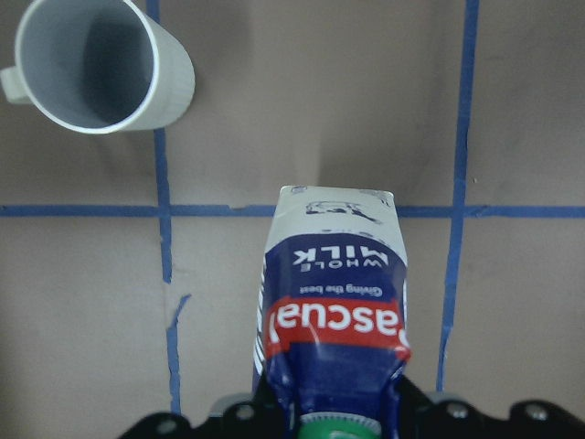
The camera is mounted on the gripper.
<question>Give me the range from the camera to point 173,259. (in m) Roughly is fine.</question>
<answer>I'd say 0.36 m.</answer>
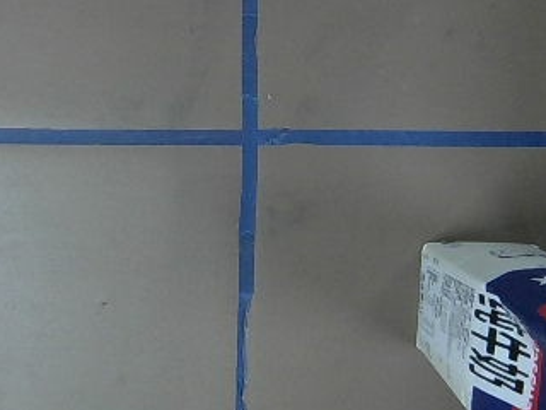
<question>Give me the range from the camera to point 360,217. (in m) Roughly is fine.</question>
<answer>I'd say 0.51 m.</answer>
